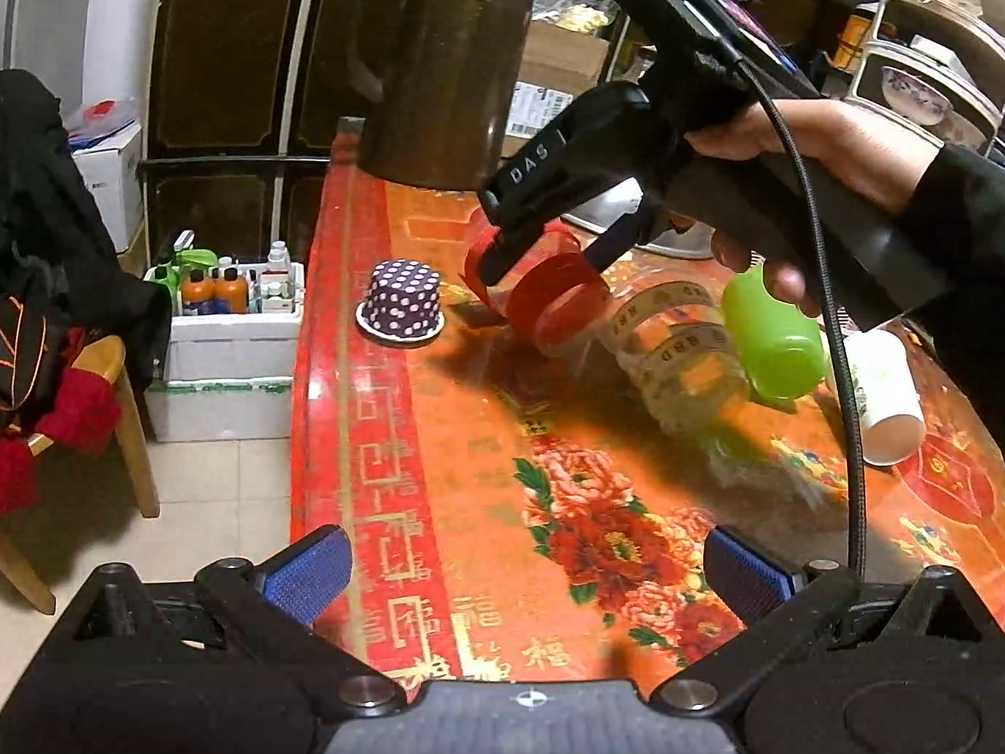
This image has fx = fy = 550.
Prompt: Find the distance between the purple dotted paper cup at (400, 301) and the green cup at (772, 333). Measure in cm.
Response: 23.2 centimeters

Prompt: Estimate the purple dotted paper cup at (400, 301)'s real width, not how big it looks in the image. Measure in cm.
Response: 4.6 centimeters

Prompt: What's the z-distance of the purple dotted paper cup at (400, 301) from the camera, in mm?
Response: 282 millimeters

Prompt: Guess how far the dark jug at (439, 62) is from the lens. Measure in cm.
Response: 44.3 centimeters

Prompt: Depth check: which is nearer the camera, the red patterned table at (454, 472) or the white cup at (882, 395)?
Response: The red patterned table

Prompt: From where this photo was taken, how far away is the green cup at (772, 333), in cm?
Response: 32.8 centimeters

